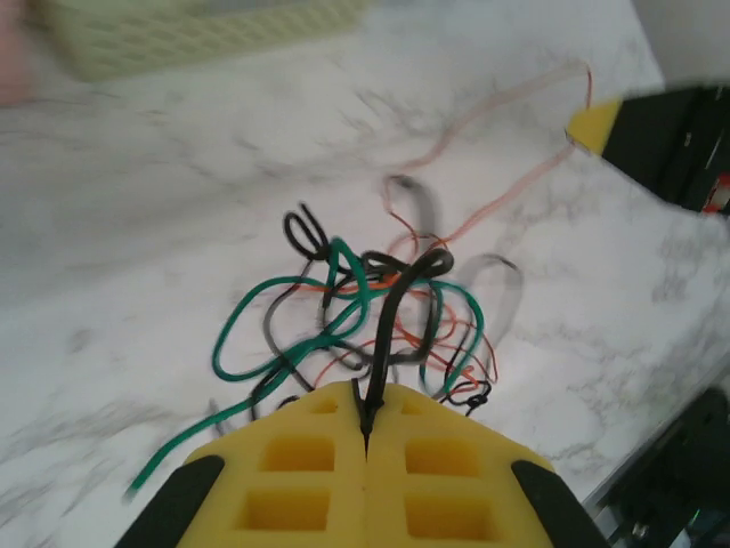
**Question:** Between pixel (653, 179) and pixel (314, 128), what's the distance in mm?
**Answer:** about 213 mm

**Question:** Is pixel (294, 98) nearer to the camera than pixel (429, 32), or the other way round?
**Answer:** pixel (294, 98)

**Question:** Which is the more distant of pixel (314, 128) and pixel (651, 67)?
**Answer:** pixel (651, 67)

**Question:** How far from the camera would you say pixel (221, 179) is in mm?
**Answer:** about 279 mm

